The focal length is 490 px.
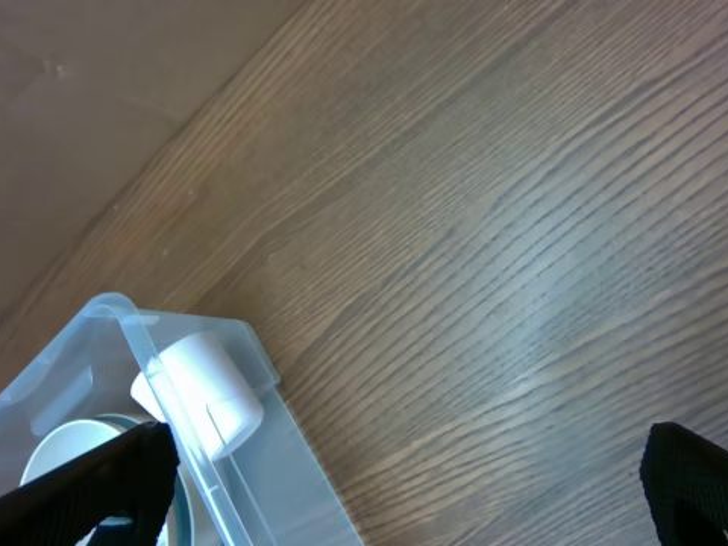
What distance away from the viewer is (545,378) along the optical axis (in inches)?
13.31

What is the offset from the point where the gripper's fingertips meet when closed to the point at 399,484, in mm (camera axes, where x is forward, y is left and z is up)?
(290, -21, -132)

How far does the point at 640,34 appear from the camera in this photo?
321 millimetres

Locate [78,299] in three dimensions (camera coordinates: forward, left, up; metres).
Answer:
(0.574, 0.318, -0.030)

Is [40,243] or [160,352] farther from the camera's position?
[40,243]

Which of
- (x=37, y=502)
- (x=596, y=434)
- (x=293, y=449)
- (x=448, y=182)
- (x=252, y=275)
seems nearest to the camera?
(x=37, y=502)

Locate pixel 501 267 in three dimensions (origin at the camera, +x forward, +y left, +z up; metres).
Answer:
(0.357, -0.102, 0.004)

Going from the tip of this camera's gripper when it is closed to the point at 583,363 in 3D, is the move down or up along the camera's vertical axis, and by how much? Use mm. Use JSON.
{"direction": "down", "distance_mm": 28}

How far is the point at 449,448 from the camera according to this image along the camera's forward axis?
36.7 cm

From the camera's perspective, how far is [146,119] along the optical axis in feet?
1.60

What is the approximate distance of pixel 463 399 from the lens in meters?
0.36

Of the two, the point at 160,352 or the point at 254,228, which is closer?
the point at 160,352

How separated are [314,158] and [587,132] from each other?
22.6 centimetres

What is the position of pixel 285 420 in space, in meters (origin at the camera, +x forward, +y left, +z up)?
(0.429, 0.066, -0.127)

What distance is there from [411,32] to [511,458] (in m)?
0.34

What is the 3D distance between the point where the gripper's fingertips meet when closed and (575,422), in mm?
279

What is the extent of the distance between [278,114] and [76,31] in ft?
0.53

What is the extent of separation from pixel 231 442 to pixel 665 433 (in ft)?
1.10

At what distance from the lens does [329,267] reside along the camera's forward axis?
425 mm

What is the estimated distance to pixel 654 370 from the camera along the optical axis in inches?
12.05

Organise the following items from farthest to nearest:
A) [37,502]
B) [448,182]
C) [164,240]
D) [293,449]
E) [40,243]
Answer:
[40,243], [164,240], [293,449], [448,182], [37,502]

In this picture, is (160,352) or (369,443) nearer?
(160,352)

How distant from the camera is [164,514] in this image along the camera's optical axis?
9.6 centimetres

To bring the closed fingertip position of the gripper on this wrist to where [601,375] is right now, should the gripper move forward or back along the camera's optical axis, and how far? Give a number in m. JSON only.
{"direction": "forward", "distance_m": 0.227}

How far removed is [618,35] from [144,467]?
379 millimetres

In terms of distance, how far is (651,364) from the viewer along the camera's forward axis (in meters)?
0.31

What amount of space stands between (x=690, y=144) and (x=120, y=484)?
35.6 centimetres
